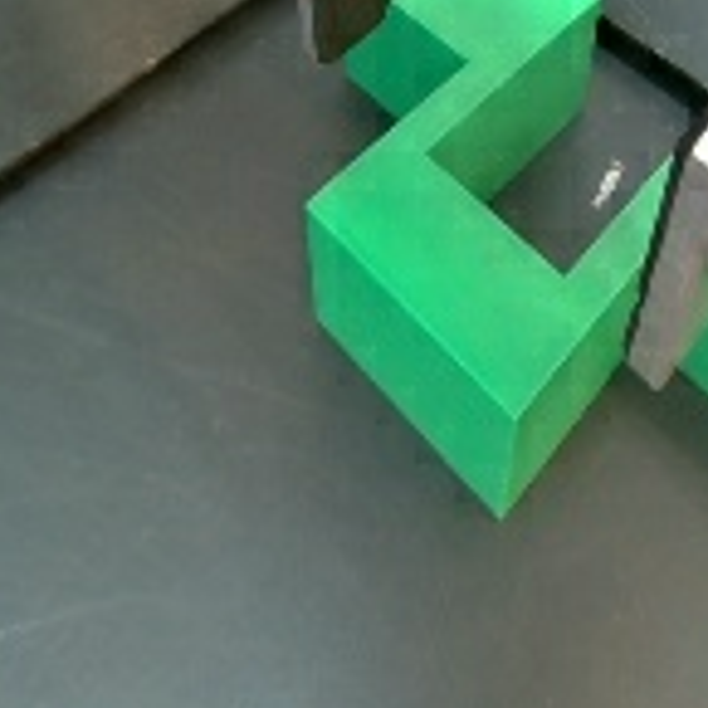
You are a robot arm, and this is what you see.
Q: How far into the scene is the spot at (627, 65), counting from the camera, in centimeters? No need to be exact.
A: Roughly 23 centimeters
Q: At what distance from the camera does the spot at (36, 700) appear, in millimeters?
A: Roughly 154 millimeters
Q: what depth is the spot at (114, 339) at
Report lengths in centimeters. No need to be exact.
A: Roughly 19 centimeters
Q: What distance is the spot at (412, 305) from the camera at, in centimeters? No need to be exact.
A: Roughly 16 centimeters
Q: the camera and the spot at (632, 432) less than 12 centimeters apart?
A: Nope
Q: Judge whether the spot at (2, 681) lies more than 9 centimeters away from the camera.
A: Yep
